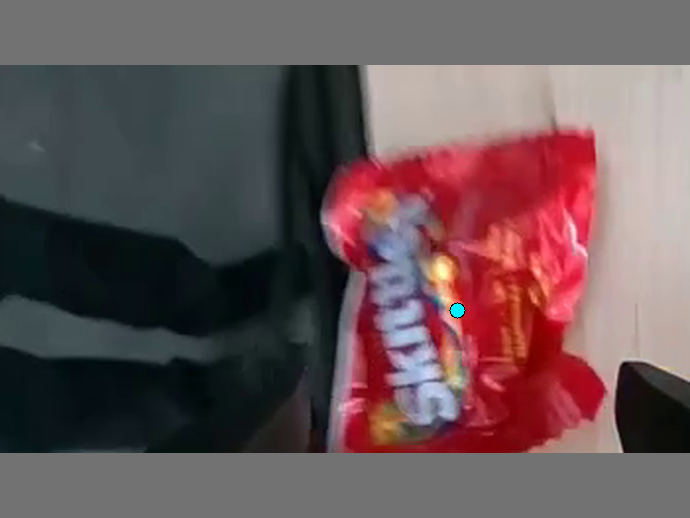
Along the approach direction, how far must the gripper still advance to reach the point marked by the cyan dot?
Roughly 0.042 m.
